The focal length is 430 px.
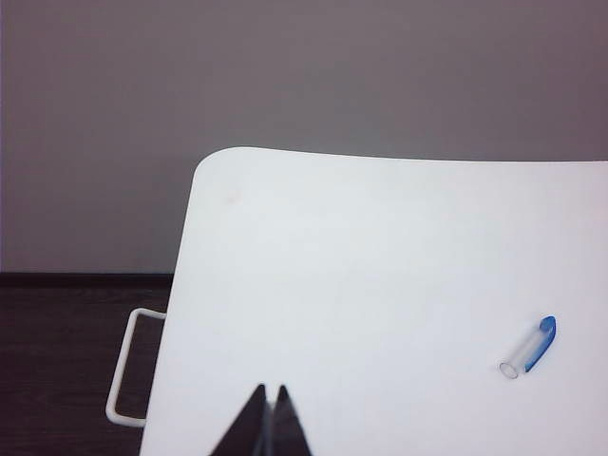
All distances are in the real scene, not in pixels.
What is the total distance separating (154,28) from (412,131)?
47.7 cm

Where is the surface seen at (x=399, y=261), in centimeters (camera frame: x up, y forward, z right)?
(-2.7, 35.3, 7.2)

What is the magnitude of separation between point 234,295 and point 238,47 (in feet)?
1.694

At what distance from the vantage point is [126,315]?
1111mm

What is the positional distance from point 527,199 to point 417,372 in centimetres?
23.0

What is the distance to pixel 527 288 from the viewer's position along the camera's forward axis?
338mm

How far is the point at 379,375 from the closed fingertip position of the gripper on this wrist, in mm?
201

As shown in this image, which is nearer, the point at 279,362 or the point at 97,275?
the point at 279,362

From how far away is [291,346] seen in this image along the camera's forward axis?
291mm

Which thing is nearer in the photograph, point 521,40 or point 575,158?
point 521,40

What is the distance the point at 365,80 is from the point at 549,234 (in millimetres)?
462

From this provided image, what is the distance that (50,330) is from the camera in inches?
42.16

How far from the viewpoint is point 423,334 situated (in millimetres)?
304

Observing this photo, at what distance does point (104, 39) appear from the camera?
0.685 meters

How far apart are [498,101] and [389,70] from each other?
214mm

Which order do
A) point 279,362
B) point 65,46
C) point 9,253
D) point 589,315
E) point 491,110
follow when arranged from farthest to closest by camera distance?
point 9,253, point 491,110, point 65,46, point 589,315, point 279,362

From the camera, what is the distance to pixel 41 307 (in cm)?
111.0

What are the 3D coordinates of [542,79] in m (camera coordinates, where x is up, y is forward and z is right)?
(0.261, 0.756, 0.402)

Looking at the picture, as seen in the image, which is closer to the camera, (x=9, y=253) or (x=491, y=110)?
(x=491, y=110)

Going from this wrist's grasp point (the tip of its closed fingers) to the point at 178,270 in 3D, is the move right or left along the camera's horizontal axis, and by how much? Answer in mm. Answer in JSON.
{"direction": "left", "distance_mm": 93}

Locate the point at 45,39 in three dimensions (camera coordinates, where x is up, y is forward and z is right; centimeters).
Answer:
(30.0, 68.3, -42.2)

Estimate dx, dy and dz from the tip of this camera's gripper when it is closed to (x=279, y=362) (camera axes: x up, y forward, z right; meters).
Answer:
(-0.049, 0.186, -0.012)

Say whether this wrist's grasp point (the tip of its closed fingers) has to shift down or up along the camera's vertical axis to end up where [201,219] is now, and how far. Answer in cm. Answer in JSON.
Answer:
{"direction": "up", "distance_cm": 4.6}

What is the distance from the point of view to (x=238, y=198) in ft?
1.305

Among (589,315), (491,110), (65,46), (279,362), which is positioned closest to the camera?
(279,362)

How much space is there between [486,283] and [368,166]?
16.9cm

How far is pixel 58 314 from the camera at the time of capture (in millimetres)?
1101
